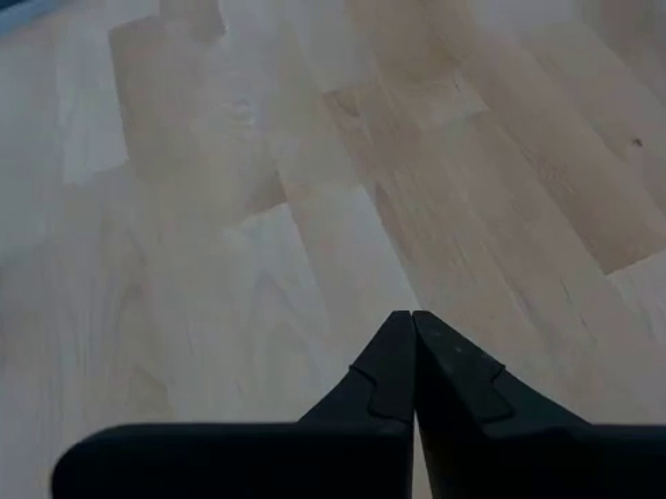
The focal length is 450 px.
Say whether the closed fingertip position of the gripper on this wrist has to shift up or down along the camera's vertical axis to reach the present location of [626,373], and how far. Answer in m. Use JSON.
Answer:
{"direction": "down", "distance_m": 0.035}

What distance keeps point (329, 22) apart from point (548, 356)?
0.265 metres

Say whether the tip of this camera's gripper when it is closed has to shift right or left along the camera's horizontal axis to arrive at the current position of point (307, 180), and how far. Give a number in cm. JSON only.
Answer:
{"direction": "left", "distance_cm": 3.4}

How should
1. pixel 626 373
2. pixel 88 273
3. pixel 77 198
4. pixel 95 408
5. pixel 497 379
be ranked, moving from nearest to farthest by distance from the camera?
pixel 497 379, pixel 626 373, pixel 95 408, pixel 88 273, pixel 77 198

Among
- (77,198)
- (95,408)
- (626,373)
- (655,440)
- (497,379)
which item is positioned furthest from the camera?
(77,198)

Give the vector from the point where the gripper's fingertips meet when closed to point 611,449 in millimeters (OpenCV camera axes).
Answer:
(2, -4, -75)

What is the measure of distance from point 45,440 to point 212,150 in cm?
17.9

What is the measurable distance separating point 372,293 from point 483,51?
177 mm

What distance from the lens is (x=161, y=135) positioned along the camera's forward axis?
302mm

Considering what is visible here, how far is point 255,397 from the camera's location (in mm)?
215

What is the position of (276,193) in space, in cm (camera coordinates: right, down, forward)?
(-3.2, -3.2, 26.4)

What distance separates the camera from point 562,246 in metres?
0.216

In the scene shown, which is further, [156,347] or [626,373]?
[156,347]

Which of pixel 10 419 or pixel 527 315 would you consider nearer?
pixel 527 315

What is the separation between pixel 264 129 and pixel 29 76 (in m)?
0.203

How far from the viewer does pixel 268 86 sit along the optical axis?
0.303m

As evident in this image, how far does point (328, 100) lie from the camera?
0.288 metres

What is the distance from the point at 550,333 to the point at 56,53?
1.314 feet

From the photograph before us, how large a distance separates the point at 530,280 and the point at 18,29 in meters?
0.436

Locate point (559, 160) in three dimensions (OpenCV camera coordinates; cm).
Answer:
(12.5, -4.9, 23.7)

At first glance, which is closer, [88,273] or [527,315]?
[527,315]

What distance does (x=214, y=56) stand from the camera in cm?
32.7

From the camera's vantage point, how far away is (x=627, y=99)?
9.68 inches

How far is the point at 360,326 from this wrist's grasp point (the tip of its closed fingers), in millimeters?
113

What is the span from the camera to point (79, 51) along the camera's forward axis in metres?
0.357

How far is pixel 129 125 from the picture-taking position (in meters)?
0.311

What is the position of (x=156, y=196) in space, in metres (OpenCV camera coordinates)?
(-0.106, -0.032, 0.280)
